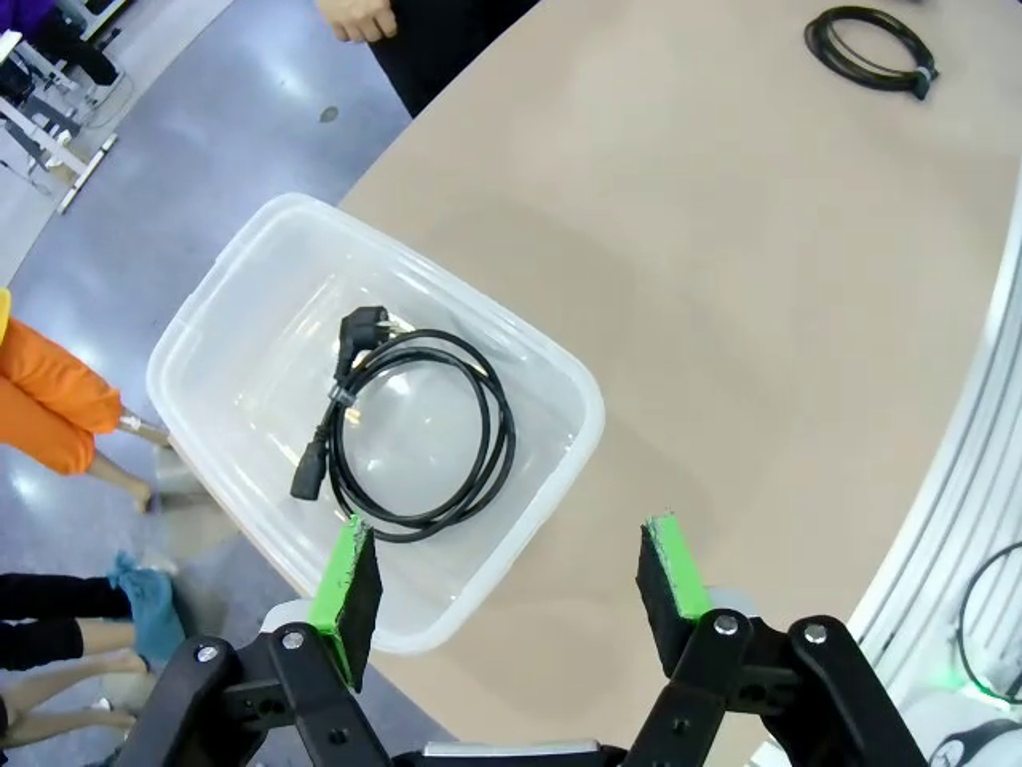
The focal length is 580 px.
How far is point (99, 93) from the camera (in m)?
2.469
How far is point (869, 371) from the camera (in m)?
0.400
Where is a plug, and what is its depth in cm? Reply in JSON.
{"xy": [368, 326], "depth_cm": 45.1}
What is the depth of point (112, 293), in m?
1.927
